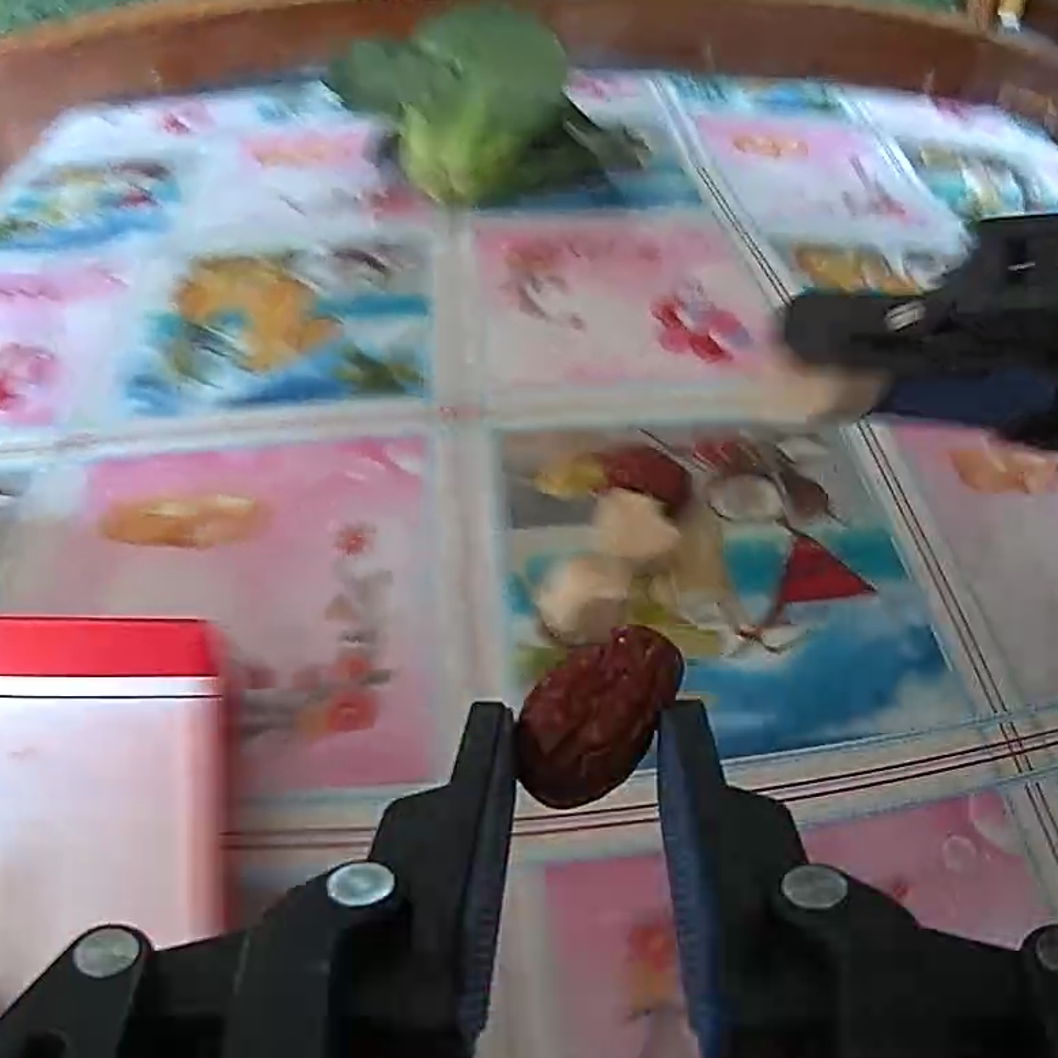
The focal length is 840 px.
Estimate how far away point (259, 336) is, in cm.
30.4
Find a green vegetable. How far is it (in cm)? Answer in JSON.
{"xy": [479, 110], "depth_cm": 35.6}
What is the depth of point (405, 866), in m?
0.082
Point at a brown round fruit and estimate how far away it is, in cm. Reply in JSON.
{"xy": [585, 730], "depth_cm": 11.4}
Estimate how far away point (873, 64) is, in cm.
116.0
